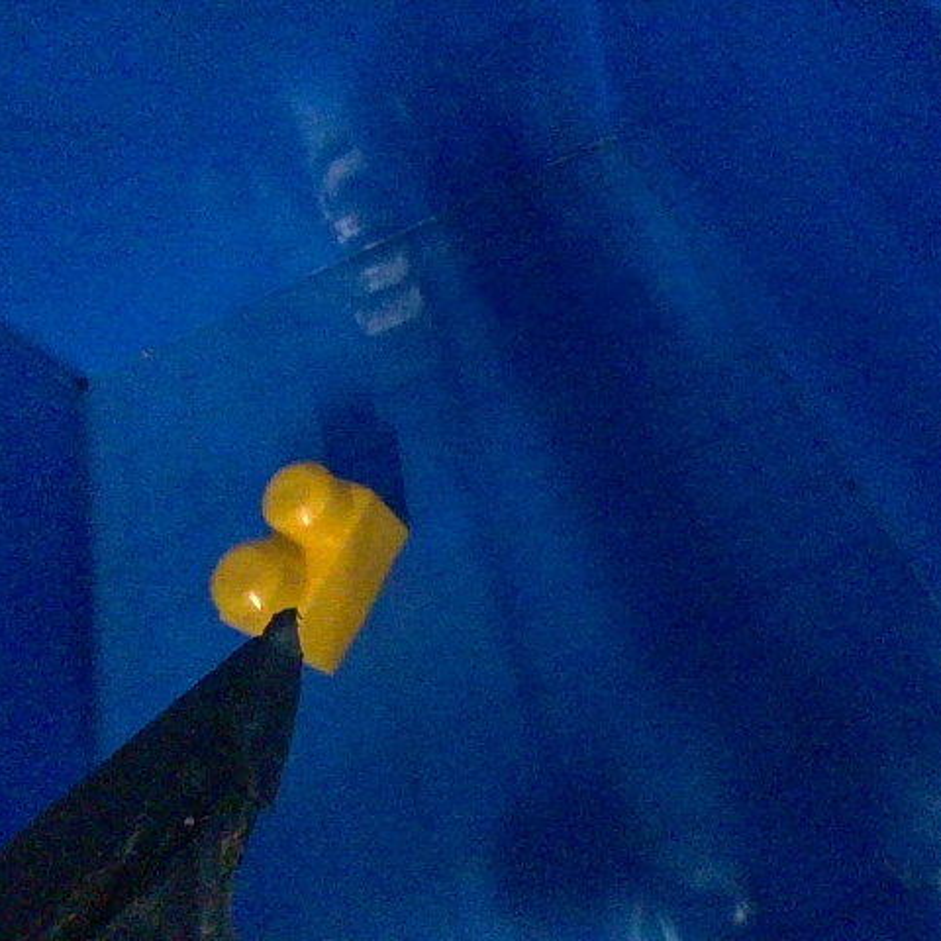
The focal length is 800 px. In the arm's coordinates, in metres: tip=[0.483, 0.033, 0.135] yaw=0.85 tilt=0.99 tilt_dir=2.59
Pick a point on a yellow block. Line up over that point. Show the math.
Yellow block: at (308, 565)
Spot straight below the gripper: (718, 773)
Offset right in the image: about -0.132 m
Offset up in the image: about 0.073 m
Image right, in the arm's axes = (cos(yaw), sin(yaw)) = (cos(0.85), sin(0.85)) = (0.660, 0.751)
Image up, in the arm's axes = (-sin(yaw), cos(yaw)) = (-0.751, 0.660)
Move = offset right * image right + offset up * image up = -0.132 * (0.660, 0.751) + 0.073 * (-0.751, 0.660) = (-0.142, -0.051) m
Target = tip + move = (0.483, 0.033) + (-0.142, -0.051) = (0.341, -0.018) m
Distance to move = sqrt((-0.142)^2 + (-0.051)^2) = 0.151 m
Lined up before moving (within 0.02 m)? 0.151 >= 0.02, so no
